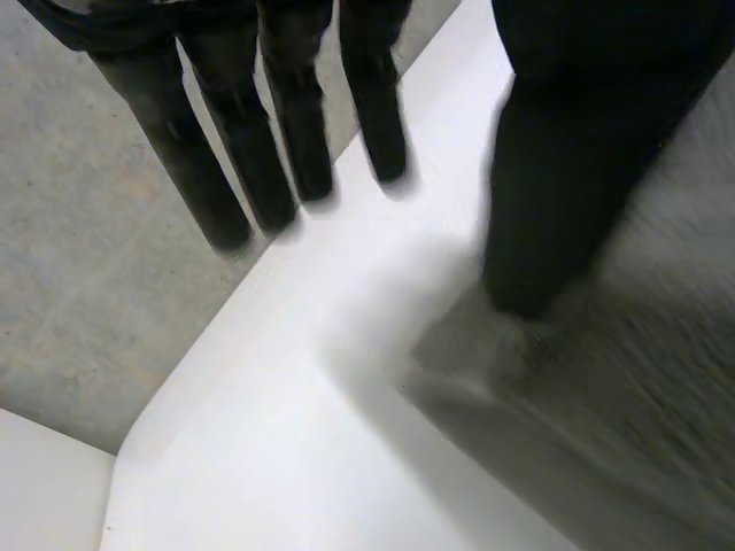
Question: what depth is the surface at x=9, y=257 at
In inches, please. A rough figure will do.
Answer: 17 inches

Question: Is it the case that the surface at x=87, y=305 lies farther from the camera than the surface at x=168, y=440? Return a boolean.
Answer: true

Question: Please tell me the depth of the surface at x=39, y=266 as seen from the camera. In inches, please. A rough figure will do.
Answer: 17 inches

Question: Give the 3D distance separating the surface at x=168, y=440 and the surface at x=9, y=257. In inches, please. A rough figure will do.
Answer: 9 inches

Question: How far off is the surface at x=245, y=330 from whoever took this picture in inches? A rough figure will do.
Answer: 16 inches

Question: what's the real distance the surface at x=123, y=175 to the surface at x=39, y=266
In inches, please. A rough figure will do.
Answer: 5 inches

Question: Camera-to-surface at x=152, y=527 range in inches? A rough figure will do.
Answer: 12 inches

